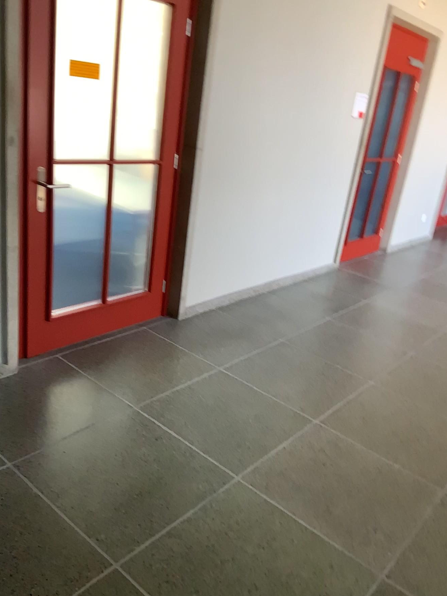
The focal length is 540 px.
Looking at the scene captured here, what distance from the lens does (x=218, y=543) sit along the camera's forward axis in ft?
6.66

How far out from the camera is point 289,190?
4506mm

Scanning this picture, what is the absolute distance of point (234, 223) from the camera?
13.4 ft

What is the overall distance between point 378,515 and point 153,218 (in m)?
2.20

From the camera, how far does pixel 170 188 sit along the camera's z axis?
11.5 feet

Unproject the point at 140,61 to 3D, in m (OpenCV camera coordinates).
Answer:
(-0.48, -1.35, 3.05)

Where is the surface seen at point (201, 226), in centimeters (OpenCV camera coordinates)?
(-16, -51, 380)

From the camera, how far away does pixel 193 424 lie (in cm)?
271

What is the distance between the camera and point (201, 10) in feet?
10.4

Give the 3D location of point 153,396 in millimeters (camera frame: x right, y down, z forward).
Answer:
(-377, 525, 2896)

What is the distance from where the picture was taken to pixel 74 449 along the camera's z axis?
7.85ft

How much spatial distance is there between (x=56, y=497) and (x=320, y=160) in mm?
3590

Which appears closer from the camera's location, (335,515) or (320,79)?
(335,515)

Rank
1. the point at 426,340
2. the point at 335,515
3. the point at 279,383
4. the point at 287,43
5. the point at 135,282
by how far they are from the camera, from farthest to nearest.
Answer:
the point at 426,340
the point at 287,43
the point at 135,282
the point at 279,383
the point at 335,515

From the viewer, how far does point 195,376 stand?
315 centimetres

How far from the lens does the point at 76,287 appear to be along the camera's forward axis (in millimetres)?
3157

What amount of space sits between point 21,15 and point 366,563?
2.69 metres

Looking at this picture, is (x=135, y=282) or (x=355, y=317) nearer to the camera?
(x=135, y=282)

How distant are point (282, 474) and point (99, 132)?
2004 mm

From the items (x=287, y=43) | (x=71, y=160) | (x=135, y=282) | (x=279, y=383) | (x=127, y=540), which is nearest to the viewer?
(x=127, y=540)

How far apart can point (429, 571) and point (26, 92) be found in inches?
106

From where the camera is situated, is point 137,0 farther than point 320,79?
No

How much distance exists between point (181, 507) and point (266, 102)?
2904mm
